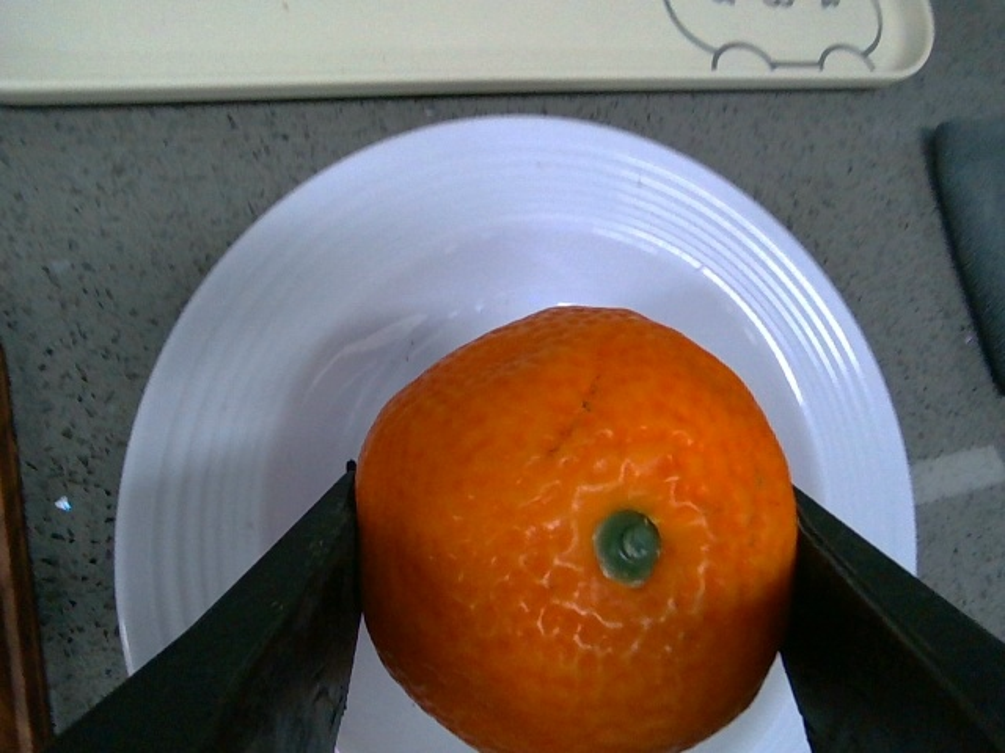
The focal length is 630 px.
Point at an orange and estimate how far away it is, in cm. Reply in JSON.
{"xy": [573, 532], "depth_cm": 7.3}
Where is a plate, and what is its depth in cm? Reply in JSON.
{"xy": [454, 269], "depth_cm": 17.3}
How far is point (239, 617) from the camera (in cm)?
6.8
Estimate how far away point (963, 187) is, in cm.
27.0
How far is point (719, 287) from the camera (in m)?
0.19
